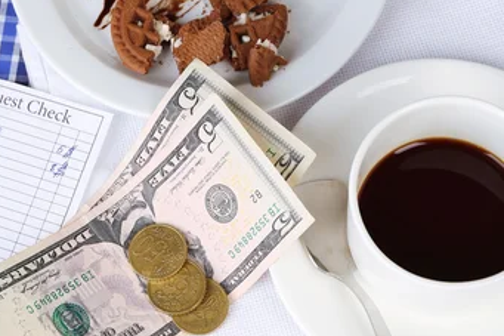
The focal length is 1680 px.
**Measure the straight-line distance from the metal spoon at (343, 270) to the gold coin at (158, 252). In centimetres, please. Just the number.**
8.8

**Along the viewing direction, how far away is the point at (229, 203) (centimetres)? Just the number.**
75.6

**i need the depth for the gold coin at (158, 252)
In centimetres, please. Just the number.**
75.5

